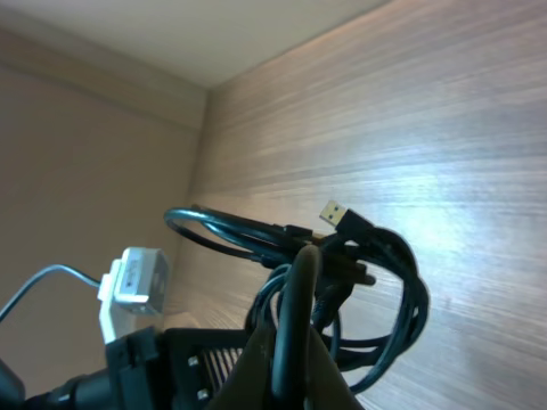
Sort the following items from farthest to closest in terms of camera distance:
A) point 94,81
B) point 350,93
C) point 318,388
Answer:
point 94,81
point 350,93
point 318,388

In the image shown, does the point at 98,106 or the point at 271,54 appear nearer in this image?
the point at 271,54

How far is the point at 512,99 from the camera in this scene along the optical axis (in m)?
0.340

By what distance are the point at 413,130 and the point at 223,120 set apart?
53.6cm

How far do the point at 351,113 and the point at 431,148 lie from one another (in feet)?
0.487

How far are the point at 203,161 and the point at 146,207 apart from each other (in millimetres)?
177

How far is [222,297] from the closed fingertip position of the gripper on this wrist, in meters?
0.649

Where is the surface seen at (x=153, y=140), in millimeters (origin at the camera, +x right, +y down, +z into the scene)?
(-290, -156, 904)

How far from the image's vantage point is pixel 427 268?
0.379 meters

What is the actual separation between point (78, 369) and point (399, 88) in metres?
0.880

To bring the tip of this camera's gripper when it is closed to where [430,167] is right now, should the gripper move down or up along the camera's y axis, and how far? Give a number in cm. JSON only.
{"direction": "up", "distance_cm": 7.5}

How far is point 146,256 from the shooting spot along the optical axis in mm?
267

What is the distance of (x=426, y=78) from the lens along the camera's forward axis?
424 mm

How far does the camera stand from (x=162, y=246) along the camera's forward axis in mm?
929

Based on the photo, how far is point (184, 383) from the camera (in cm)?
22.7

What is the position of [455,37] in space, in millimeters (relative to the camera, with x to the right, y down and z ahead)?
(204, -189, 403)

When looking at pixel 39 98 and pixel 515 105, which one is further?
pixel 39 98

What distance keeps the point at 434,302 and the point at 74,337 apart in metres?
0.792

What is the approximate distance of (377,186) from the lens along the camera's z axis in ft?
1.497

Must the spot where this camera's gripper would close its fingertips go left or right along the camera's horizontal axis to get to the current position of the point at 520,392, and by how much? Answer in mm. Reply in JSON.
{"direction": "right", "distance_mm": 199}

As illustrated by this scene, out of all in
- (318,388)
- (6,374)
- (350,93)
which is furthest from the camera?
(350,93)

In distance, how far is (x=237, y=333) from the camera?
25.3 centimetres

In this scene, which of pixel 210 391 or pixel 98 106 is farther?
pixel 98 106

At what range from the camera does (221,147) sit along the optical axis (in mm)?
855

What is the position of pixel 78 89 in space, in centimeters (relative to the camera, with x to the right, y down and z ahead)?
(-42.2, -25.1, 81.2)

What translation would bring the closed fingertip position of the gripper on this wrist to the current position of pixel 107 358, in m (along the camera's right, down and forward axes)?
(-0.097, 0.052, 0.117)

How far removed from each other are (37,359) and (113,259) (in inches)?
9.93
